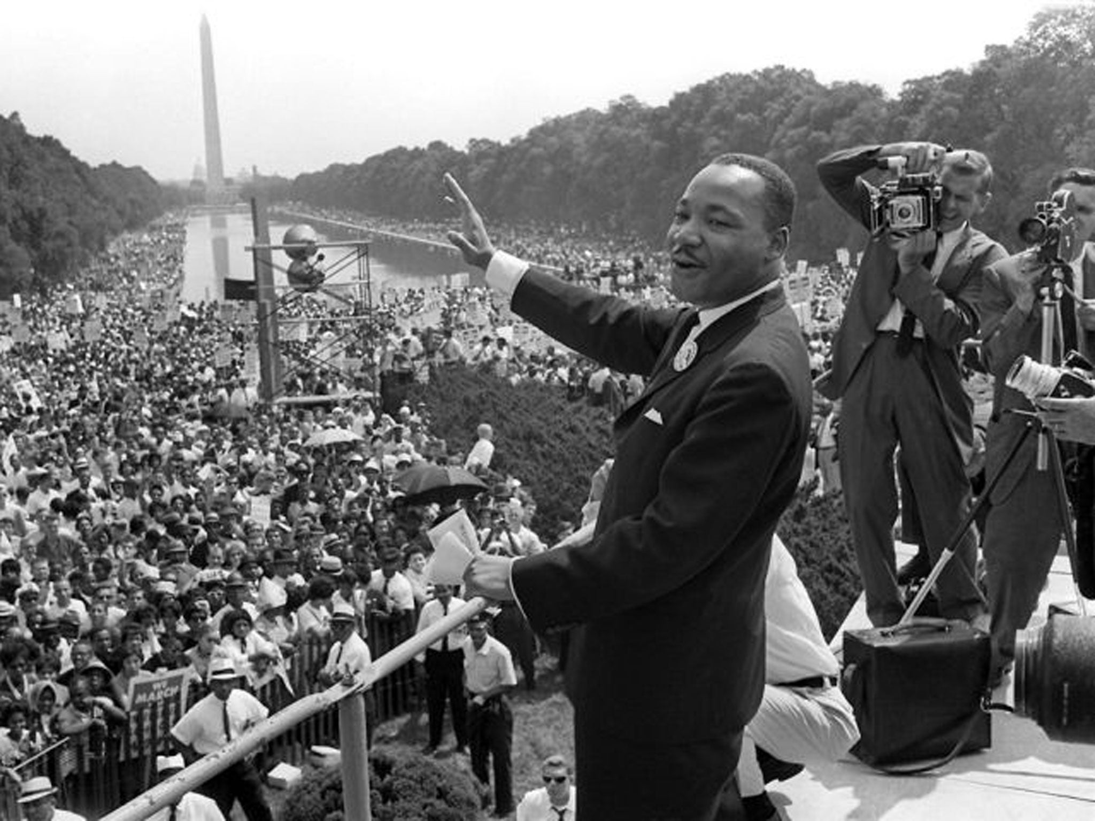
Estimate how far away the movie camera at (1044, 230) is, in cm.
398.8
